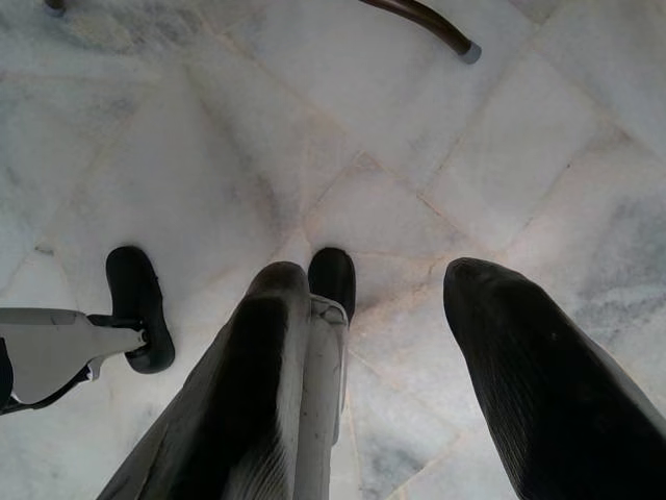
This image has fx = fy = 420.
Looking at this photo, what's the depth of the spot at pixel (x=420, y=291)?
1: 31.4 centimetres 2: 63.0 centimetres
2
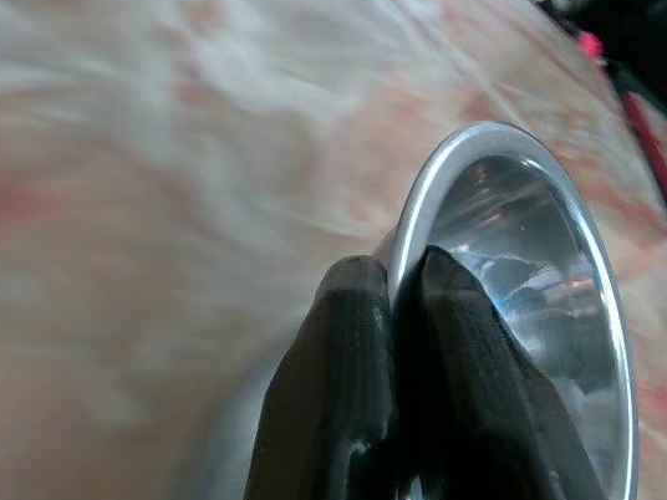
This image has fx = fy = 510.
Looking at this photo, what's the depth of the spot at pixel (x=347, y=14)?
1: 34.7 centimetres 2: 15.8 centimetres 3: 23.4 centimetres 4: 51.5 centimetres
1
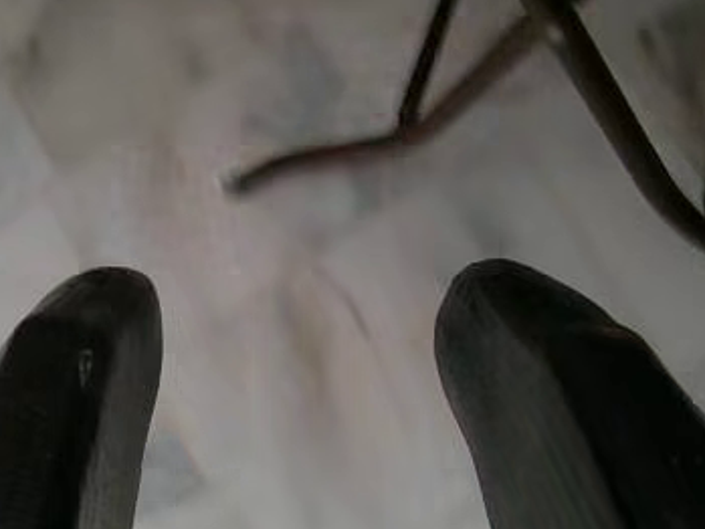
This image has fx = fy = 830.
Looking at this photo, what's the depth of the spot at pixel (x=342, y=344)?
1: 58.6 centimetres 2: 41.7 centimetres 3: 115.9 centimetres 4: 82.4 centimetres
4
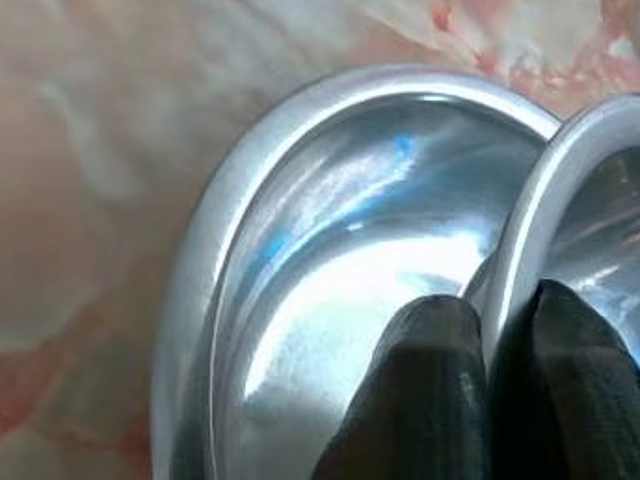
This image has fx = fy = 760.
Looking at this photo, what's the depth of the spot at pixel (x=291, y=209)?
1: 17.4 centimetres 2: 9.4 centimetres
1
